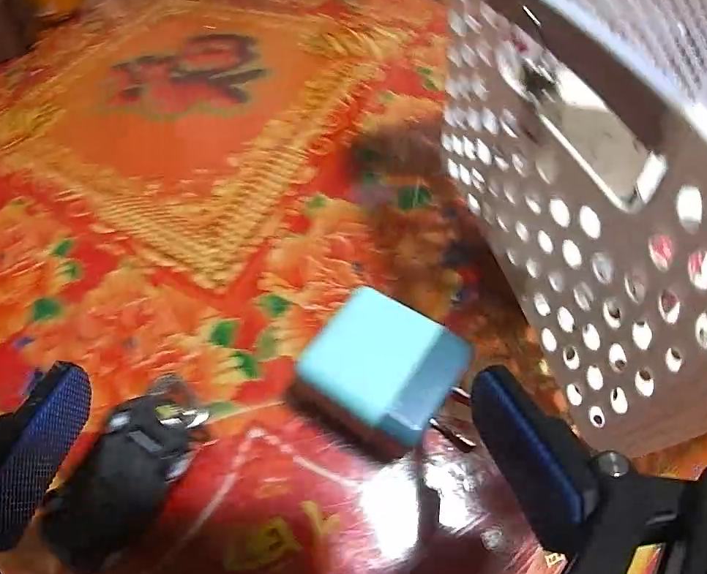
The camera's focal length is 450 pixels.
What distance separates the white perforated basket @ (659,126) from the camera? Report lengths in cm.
7.2

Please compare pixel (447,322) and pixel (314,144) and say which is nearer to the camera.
pixel (447,322)

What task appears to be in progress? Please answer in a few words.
Picking up a light blue charger

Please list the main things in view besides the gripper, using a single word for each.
Charger, basket, tablecloth

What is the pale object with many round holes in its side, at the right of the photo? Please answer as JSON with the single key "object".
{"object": "basket"}

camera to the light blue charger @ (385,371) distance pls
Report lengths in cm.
13.7

